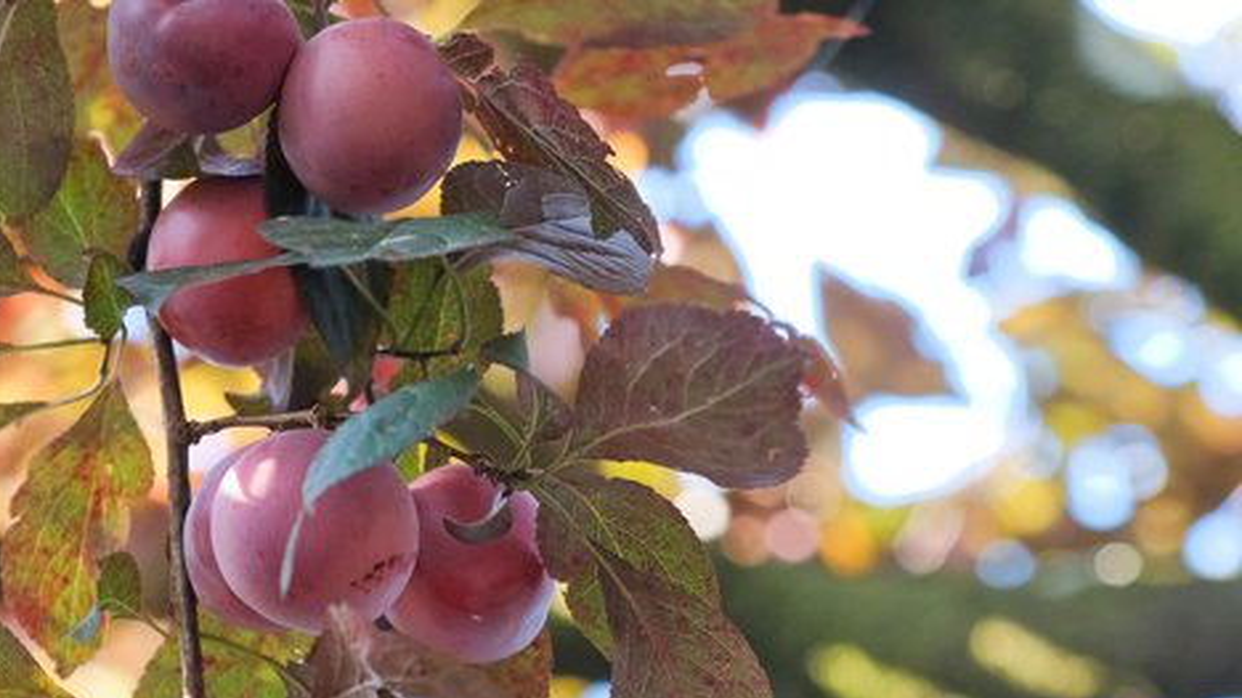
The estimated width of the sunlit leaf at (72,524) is 2.5 centimeters.
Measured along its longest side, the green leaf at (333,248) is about 6.4 centimeters.
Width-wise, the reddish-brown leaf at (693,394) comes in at 2.9 centimeters.
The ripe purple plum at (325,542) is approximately 3.7 centimeters in width.
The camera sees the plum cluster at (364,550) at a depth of 56.5 centimeters.
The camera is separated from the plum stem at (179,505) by 62.4 centimeters.
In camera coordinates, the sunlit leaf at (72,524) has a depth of 70.7 centimeters.
